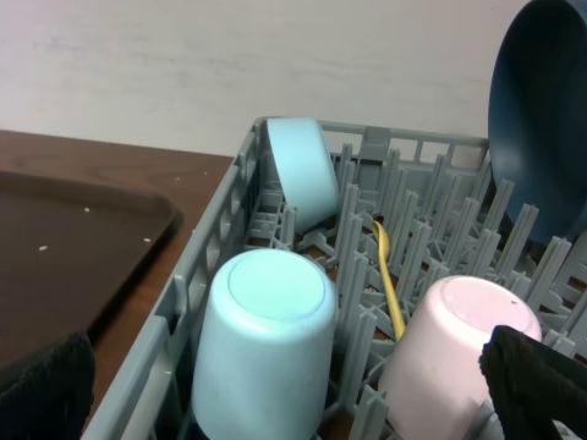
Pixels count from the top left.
Do you need to move left to be aligned with the yellow spoon? (yes/no) Answer: no
How much farther forward along the gripper's axis is the yellow spoon than the fingertips (centimetres)? Number only. Answer: 26.6
